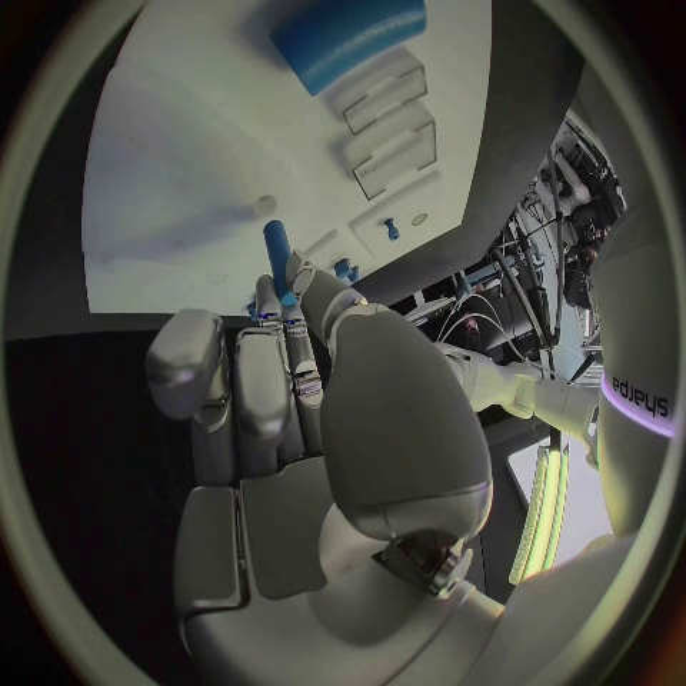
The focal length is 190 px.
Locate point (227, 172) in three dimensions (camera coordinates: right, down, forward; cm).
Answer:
(-7.5, -9.3, 9.8)

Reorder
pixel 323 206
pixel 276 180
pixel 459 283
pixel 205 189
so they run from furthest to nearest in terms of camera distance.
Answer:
1. pixel 459 283
2. pixel 323 206
3. pixel 276 180
4. pixel 205 189

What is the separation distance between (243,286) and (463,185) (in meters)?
0.31

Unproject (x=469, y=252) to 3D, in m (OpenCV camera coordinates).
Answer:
(0.373, -0.204, 0.447)

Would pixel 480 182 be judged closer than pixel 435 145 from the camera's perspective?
No

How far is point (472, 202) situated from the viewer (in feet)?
0.74

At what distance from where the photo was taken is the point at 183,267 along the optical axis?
15.3 cm

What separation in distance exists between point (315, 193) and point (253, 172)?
0.191 feet

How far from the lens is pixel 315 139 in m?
0.10

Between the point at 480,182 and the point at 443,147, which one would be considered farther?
the point at 480,182

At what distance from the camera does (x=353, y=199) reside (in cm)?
17.1

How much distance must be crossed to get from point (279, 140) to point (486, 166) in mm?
243

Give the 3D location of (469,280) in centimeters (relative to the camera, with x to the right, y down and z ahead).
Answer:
(92.8, -34.7, 114.3)

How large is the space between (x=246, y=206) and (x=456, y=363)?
382 millimetres

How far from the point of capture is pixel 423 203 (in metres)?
0.20

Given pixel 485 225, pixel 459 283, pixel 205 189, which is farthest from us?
pixel 459 283

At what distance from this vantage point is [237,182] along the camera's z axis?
0.11 metres

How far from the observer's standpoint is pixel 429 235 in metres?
0.29

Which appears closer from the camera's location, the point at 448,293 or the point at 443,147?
the point at 443,147

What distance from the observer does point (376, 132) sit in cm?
9.7

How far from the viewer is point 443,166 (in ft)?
0.49

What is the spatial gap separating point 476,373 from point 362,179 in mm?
372

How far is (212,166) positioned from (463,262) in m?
0.65
